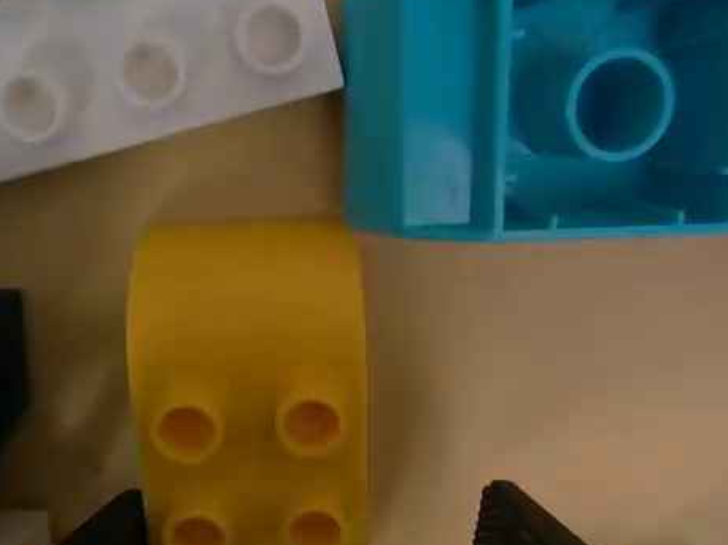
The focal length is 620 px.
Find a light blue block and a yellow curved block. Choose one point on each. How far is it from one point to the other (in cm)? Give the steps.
Light blue block: at (429, 105), depth: about 7.6 cm
Yellow curved block: at (247, 278), depth: about 8.5 cm
Offset in the image plane: about 3.1 cm
Depth offset = 8.5 - 7.6 = 0.9 cm
Total distance = sqrt(offset in the image plane^2 + depth offset^2) = sqrt(3.1^2 + 0.9^2) = 3.2 cm
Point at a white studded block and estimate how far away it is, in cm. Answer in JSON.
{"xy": [34, 89], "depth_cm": 8.1}
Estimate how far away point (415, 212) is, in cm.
7.9
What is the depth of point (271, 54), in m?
0.08
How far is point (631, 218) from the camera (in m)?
0.08
